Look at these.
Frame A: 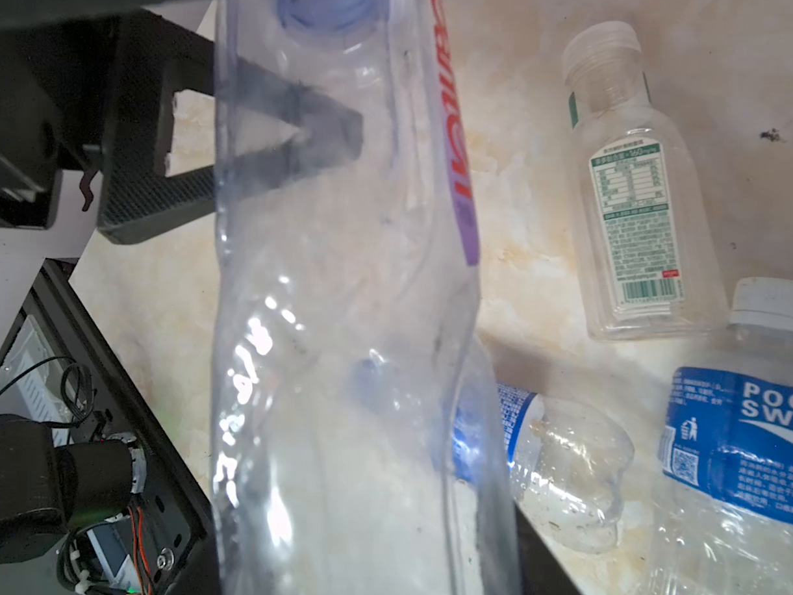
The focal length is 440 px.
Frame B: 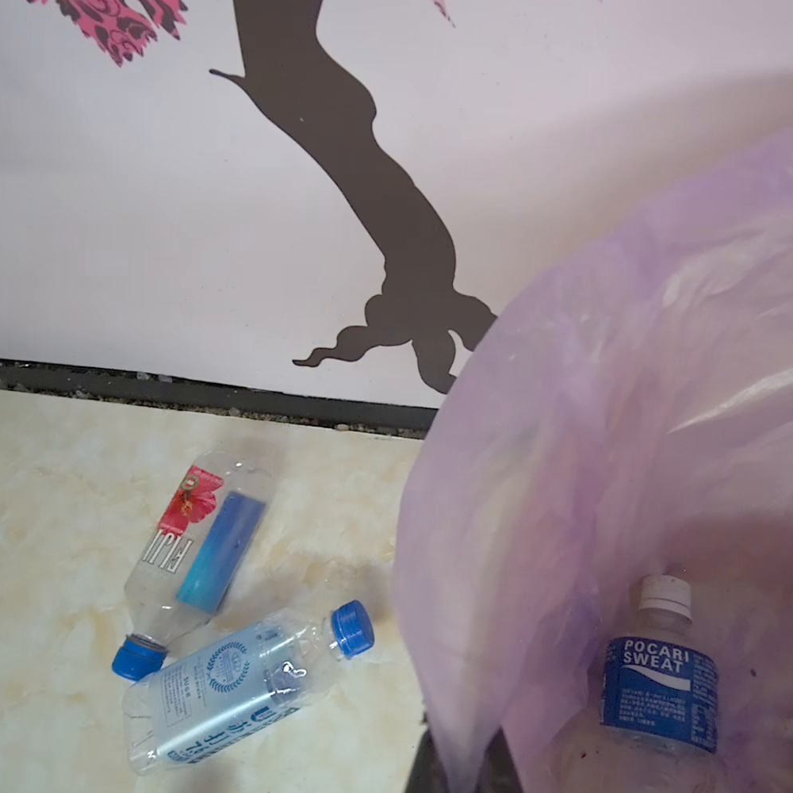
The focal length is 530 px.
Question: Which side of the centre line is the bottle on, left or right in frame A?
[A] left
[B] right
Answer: B

